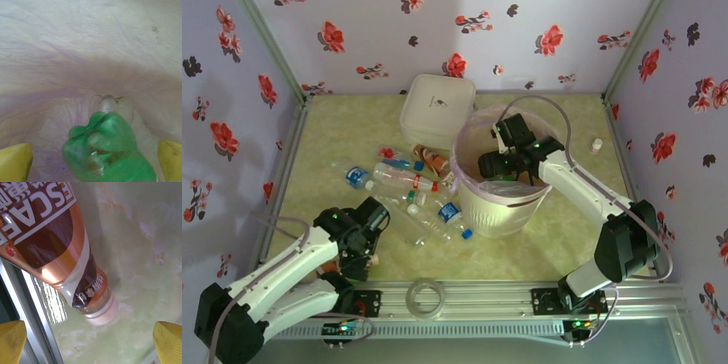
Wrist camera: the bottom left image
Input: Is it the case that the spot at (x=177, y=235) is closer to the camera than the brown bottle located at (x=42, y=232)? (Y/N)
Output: N.
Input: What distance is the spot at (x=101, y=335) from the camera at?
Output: Roughly 16.5 centimetres.
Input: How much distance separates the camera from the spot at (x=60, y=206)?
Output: The depth is 6.4 centimetres.
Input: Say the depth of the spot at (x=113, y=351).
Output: About 17.6 centimetres.
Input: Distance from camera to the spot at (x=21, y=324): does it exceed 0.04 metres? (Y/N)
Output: Y.
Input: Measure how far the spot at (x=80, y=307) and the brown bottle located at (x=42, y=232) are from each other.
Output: Looks like 5.8 centimetres.
